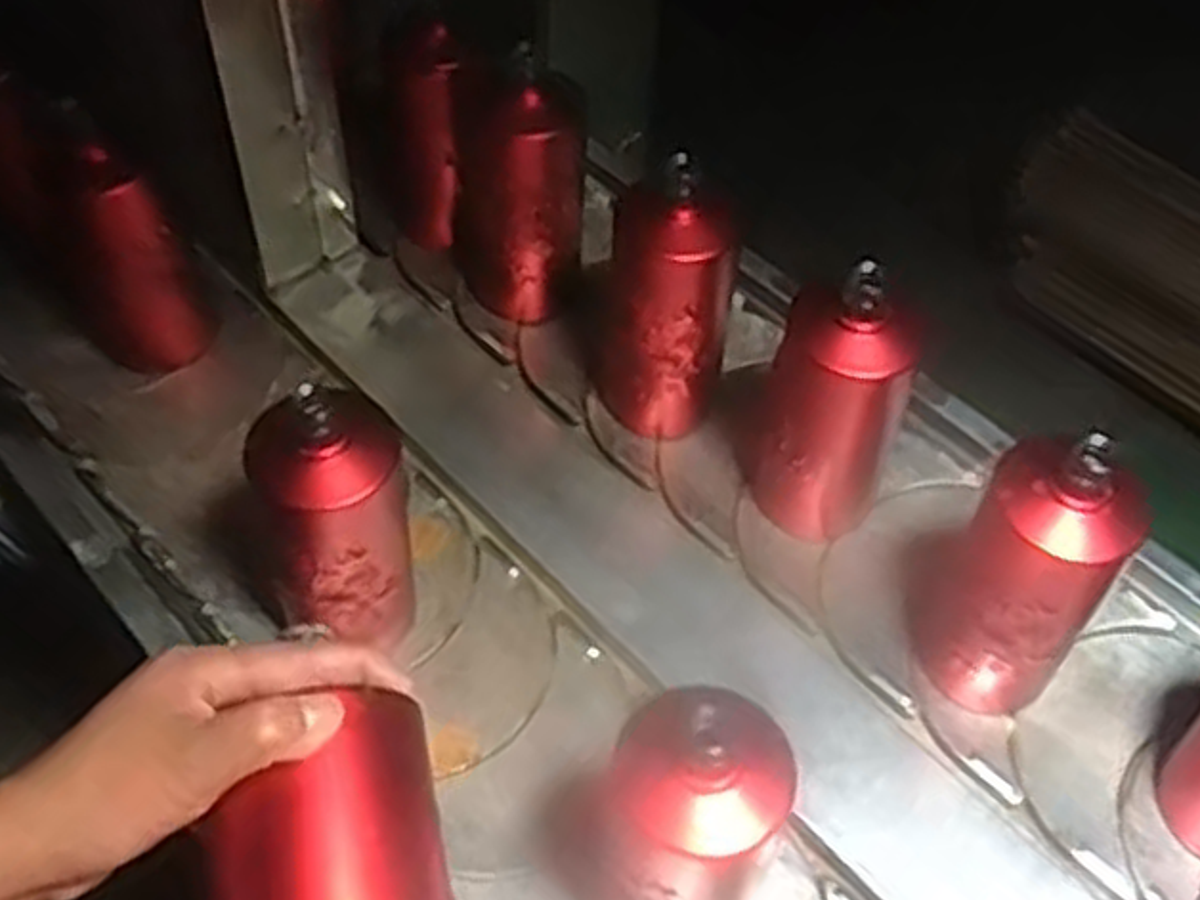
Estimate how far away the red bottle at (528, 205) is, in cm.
92.2
